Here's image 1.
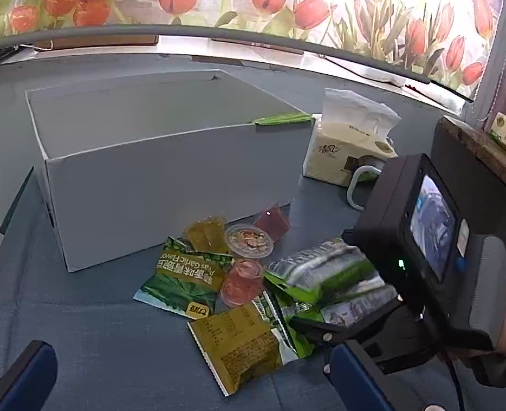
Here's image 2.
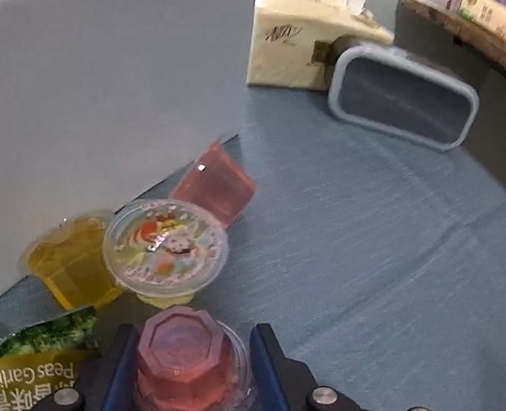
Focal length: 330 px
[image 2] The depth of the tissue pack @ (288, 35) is 26 cm.
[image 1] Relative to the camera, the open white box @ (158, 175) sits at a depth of 27 cm.
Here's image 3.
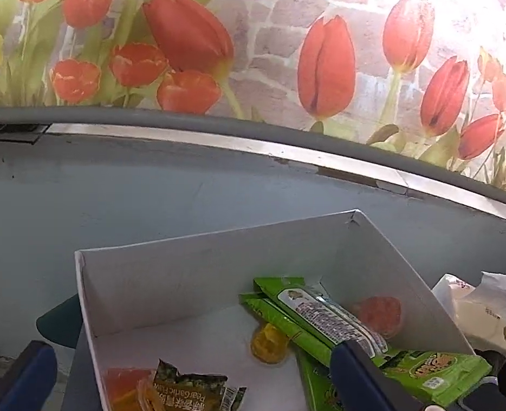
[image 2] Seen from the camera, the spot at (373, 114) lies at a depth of 27 cm.
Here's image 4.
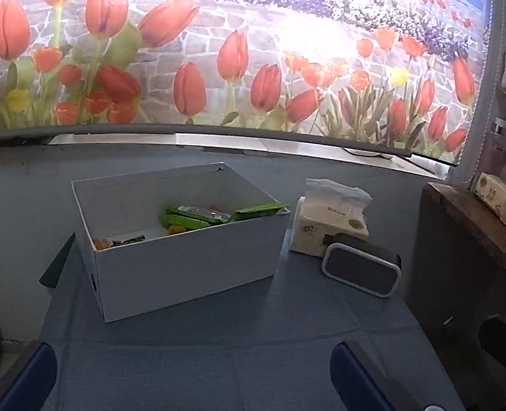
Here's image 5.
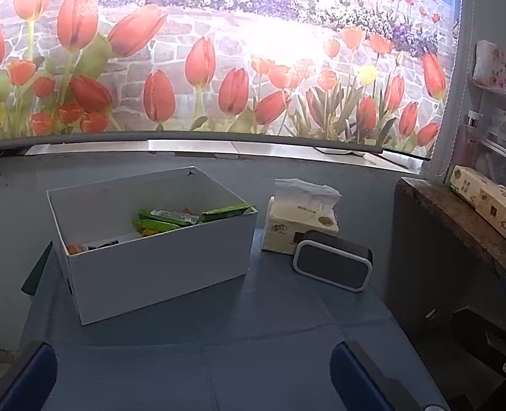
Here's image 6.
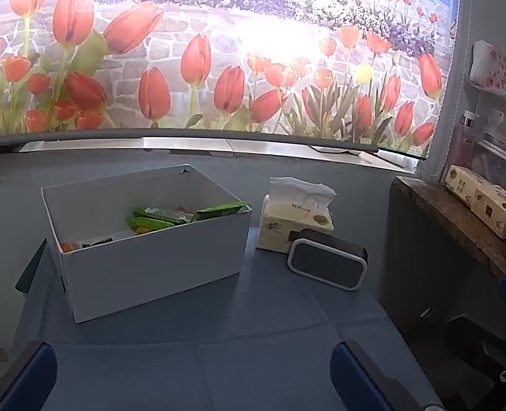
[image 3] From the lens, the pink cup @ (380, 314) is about 30 cm away.
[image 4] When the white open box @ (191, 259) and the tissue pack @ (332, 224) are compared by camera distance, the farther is the tissue pack.
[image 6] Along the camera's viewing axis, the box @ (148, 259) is 42 cm out.
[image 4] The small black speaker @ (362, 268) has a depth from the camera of 54 cm.
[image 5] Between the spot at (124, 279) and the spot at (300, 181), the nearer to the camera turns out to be the spot at (124, 279).
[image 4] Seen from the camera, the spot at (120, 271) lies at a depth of 36 cm.
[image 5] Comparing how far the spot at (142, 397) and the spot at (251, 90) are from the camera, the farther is the spot at (251, 90).
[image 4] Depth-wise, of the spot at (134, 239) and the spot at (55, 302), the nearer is the spot at (55, 302).
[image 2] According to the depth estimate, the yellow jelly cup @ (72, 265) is 11 cm from the camera.
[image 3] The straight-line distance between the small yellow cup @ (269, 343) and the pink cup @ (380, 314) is 11 cm.
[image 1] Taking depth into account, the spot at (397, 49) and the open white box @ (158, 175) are 56 cm apart.
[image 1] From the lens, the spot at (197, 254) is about 30 cm away.
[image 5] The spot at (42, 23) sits 46 cm from the camera.
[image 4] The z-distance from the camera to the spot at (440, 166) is 87 cm.
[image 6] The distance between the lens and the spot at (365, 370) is 9 cm.
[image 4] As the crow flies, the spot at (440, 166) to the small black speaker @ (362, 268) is 55 cm.
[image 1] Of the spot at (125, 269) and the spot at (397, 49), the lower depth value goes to the spot at (125, 269).
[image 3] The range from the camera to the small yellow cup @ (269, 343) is 30 cm.
